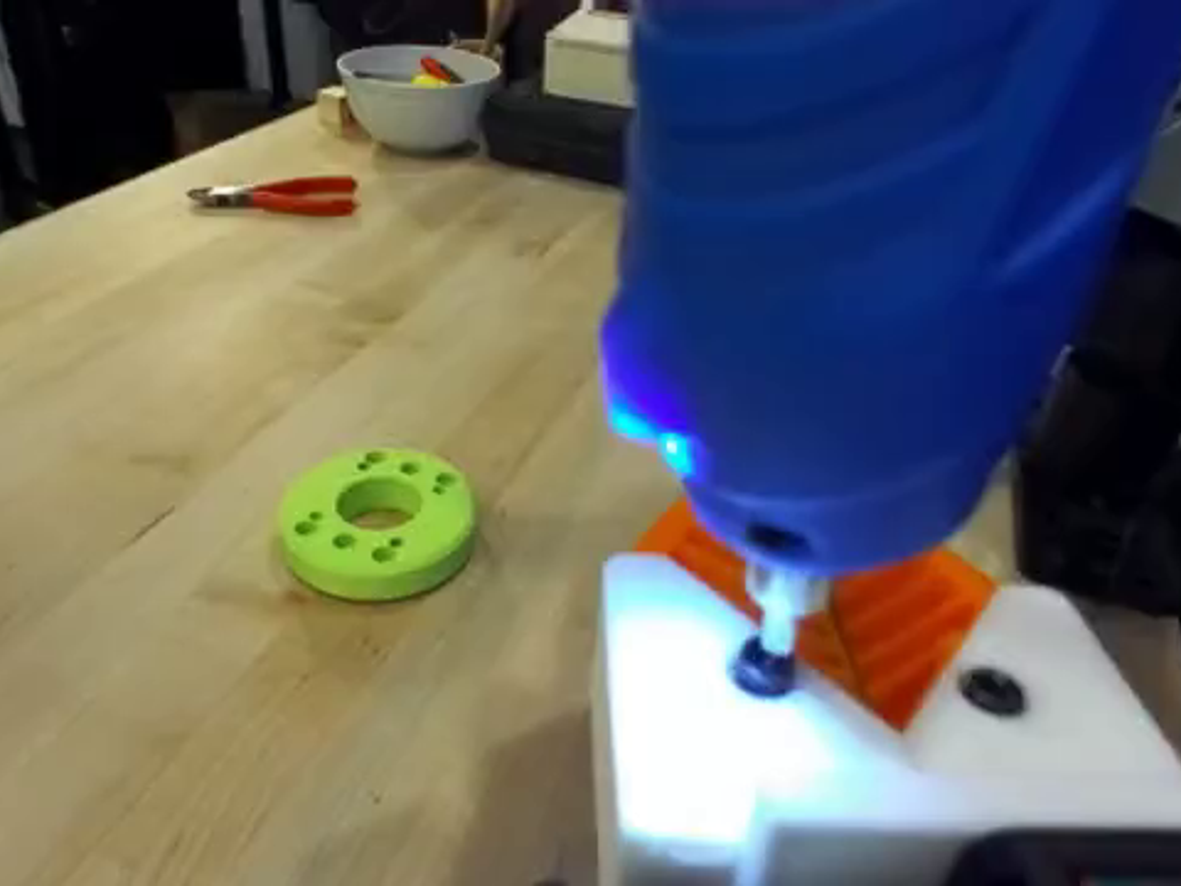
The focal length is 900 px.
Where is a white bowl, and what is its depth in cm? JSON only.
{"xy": [417, 119], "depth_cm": 81.2}
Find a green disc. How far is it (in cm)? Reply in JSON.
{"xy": [380, 505], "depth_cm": 42.2}
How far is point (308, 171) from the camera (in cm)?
80.1
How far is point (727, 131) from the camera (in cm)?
9.6
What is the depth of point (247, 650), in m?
0.36
